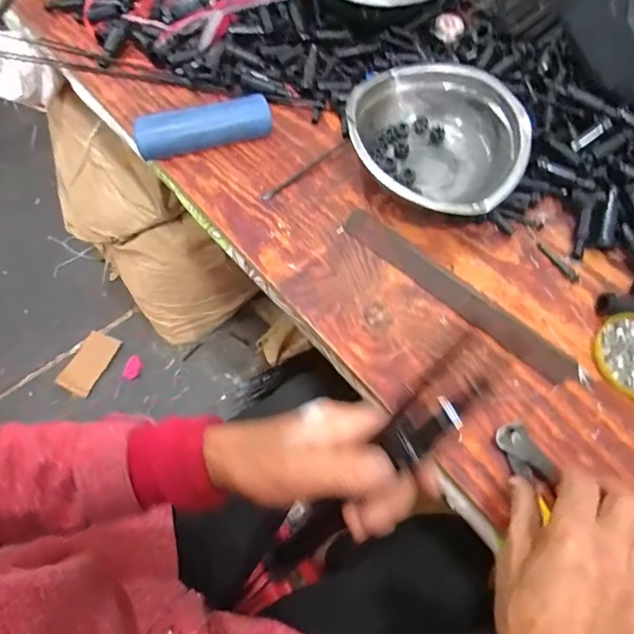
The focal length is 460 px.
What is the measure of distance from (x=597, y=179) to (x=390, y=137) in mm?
244

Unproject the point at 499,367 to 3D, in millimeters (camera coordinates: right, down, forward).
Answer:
(175, 48, 439)

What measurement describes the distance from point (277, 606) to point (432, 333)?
1.198ft

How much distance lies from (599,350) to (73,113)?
98.0cm

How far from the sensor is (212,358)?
1.25m

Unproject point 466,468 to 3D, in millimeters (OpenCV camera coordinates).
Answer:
(130, 131, 396)

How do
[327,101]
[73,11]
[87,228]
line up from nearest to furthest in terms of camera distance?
[327,101], [73,11], [87,228]

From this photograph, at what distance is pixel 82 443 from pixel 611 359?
0.46 m

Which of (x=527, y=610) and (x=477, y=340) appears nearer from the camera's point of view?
(x=527, y=610)

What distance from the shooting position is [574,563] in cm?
27.2

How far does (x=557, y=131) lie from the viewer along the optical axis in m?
0.55

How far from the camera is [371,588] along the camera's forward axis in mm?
532

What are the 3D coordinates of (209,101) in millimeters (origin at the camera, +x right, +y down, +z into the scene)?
(-140, -281, 598)

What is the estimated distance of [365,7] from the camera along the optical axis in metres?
0.59

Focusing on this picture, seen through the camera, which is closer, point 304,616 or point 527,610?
point 527,610

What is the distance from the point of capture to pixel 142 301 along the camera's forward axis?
1.20 m

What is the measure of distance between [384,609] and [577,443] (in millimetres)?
291

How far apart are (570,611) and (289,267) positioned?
1.189 ft

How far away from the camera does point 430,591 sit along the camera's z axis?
518 mm

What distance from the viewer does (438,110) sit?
0.56 metres

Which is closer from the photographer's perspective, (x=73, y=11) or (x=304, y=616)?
(x=304, y=616)

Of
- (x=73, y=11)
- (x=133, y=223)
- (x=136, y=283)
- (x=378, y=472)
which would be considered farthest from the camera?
(x=136, y=283)

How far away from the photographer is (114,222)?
0.96 meters
